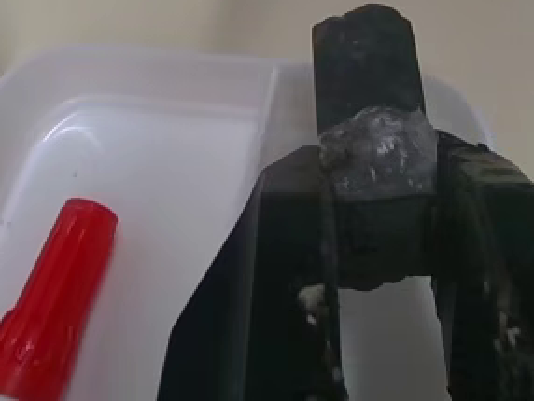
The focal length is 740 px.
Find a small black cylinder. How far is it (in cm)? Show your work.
Location: (368, 88)
Edges: (363, 5), (392, 280)
Size in pixels = sqrt((392 - 363)^2 + (280 - 5)^2) = 277 px
Physical size: about 4.0 cm
Depth = focal length * physical size / size in pixels = 740 * 4.0 / 277 = 10.7 cm
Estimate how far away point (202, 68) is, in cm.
15.0
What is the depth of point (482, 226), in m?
0.07
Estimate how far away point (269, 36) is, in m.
0.16
